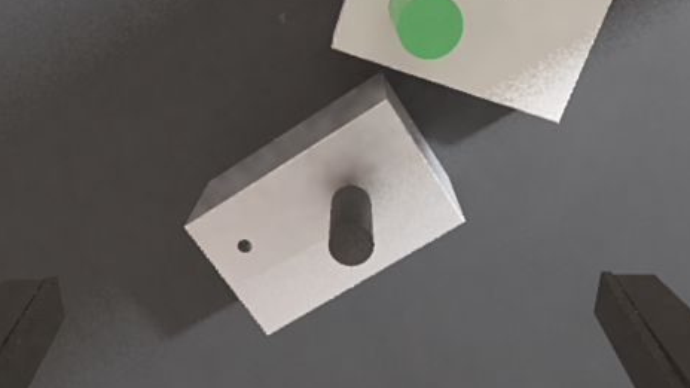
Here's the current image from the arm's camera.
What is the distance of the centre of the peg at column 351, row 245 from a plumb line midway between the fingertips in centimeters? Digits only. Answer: 2
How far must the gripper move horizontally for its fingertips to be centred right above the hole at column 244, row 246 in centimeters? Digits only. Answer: 5
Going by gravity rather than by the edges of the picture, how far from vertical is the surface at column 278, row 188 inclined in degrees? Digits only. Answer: 90
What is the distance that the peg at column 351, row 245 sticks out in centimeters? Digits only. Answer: 3
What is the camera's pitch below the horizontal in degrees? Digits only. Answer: 71
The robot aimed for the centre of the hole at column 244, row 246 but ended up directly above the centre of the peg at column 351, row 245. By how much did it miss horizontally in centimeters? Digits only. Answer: 3
